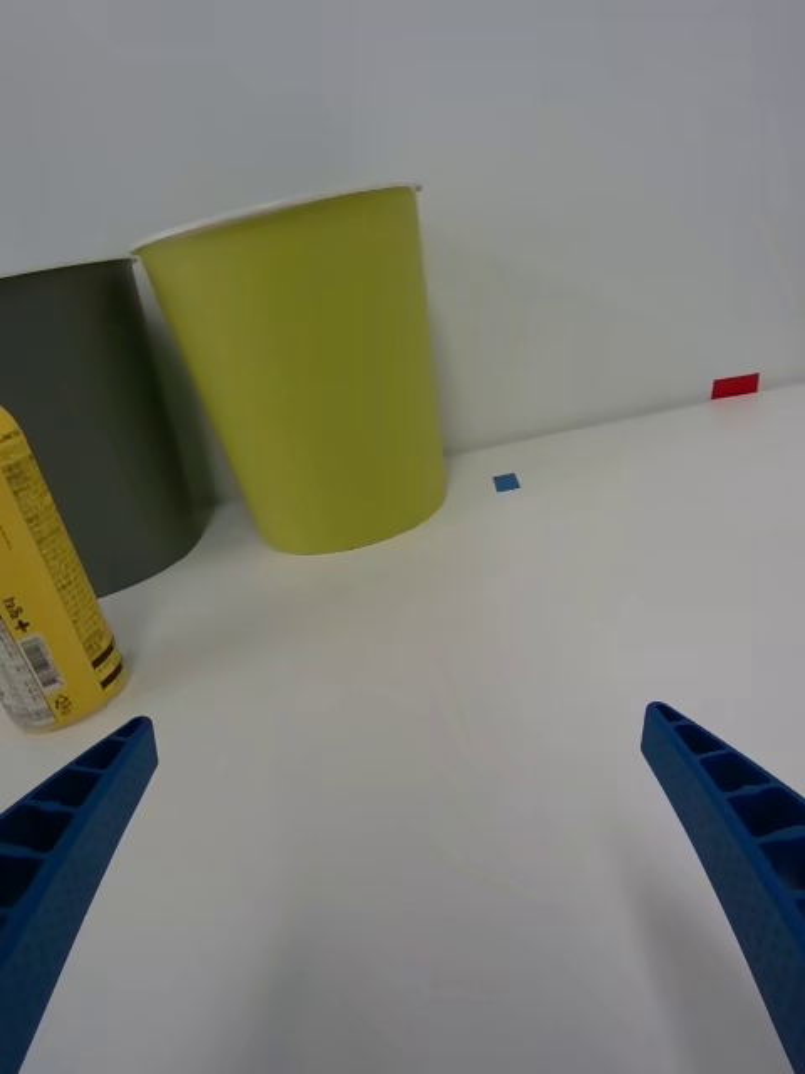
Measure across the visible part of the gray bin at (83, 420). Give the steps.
Real span ≈ 22.7 cm
Edges: (37, 272), (177, 561)
Span in pixels = √((177 - 37)² + (561 - 272)²) = 321 px
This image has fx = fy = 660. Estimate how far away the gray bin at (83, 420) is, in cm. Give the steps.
Depth = focal length · real span / span in pixels = 660 · 22.7 / 321 = 46.7 cm
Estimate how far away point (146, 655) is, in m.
0.401
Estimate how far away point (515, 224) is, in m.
0.553
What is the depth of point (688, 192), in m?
0.546
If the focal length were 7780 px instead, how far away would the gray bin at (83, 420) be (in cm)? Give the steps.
Depth = focal length · real span / span in pixels = 7780 · 22.7 / 321 = 550.2 cm
